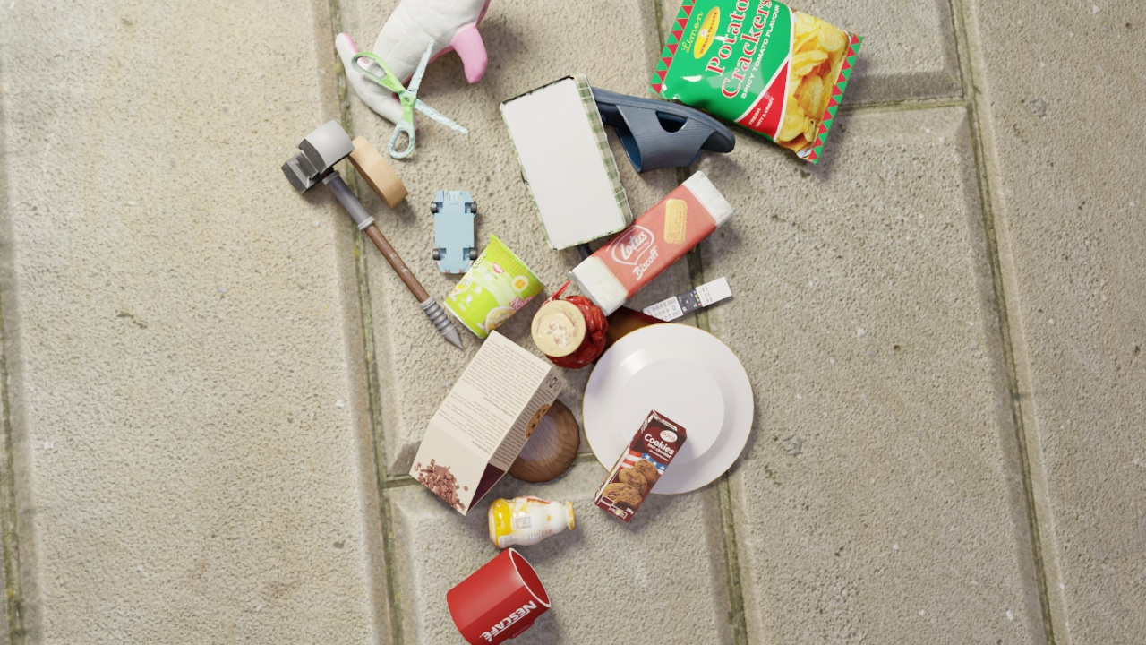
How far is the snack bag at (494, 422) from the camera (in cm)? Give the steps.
Endpoints: (532, 353), (434, 493)
Real size ≈ 21.3 cm
Size in the image = sqrt((532 - 434)^2 + (493 - 353)^2) = 171 px
Focal length ≈ 820 px
Distance = focal length * real size / size in the image = 820 * 21.3 / 171 = 102.1 cm
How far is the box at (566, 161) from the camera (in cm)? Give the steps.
Endpoints: (540, 87), (593, 240)
Real size ≈ 20.7 cm
Size in the image = sqrt((593 - 540)^2 + (240 - 87)^2) = 162 px
Distance = focal length * real size / size in the image = 820 * 20.7 / 162 = 104.8 cm
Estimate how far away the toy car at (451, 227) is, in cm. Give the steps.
Endpoints: (454, 190), (454, 274)
Real size ≈ 10.9 cm
Size in the image = 274 - 190 = 84 px
Distance = focal length * real size / size in the image = 820 * 10.9 / 84 = 106.4 cm
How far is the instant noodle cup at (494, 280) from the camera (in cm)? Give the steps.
Endpoints: (520, 259), (459, 321)
Real size ≈ 11.1 cm
Size in the image = sqrt((520 - 459)^2 + (321 - 259)^2) = 87 px
Distance = focal length * real size / size in the image = 820 * 11.1 / 87 = 104.6 cm
